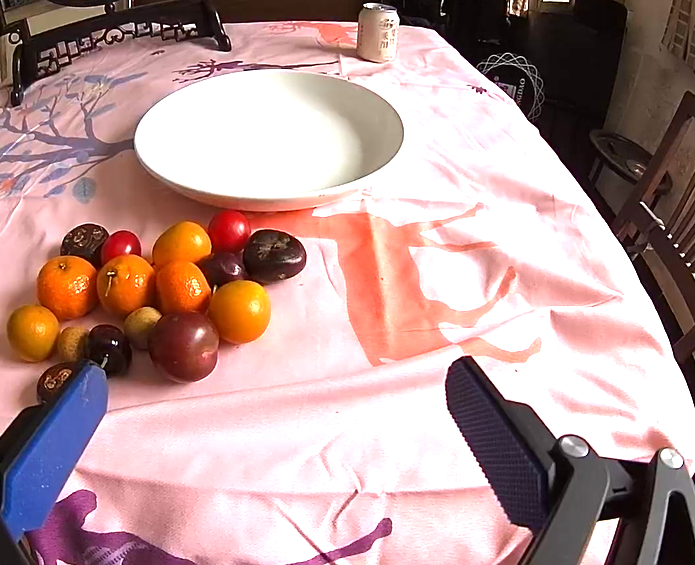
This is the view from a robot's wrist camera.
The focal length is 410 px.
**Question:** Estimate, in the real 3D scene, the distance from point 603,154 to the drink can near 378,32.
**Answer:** 98.0 cm

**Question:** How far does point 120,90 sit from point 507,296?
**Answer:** 52.8 cm

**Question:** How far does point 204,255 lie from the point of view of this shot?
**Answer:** 25.1 cm

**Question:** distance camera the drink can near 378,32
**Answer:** 53.4 cm

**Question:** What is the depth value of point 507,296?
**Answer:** 27.8 cm

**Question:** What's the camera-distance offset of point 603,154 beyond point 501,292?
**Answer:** 81.8 cm

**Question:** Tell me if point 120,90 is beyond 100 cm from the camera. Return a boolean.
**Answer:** false

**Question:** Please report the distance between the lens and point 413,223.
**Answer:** 31.8 cm

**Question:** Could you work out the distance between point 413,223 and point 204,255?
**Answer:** 16.3 cm

